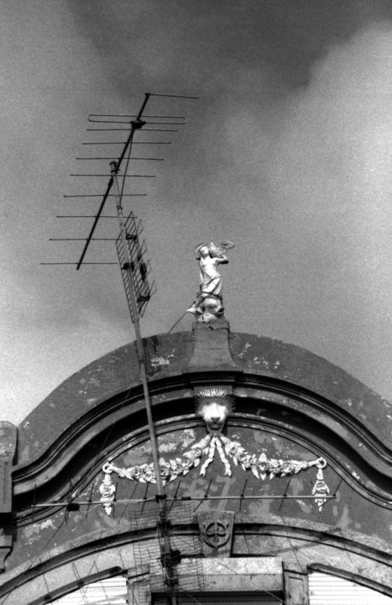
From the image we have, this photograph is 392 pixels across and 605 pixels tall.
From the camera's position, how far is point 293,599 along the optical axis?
2359cm

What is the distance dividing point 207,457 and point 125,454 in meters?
1.15

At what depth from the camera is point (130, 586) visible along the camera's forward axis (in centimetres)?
2375

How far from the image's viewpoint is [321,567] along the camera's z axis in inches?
939

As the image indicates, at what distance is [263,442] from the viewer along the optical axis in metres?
24.7

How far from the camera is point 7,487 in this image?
78.4ft

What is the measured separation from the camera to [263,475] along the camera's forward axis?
24484mm

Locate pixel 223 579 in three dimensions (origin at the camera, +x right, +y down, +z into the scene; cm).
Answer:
(37, 367, 2341)

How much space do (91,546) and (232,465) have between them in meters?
2.28

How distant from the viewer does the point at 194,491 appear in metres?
24.4

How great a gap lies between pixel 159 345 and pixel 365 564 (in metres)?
4.27

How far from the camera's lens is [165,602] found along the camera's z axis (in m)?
23.5

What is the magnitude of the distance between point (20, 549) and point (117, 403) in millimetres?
2412

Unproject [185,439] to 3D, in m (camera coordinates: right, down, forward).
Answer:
(-0.14, 1.92, 24.77)

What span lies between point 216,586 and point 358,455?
2.73 m

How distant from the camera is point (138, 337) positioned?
2505cm

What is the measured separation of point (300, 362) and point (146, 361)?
220cm

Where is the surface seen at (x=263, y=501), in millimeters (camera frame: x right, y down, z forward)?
(927, 2739, 24312)
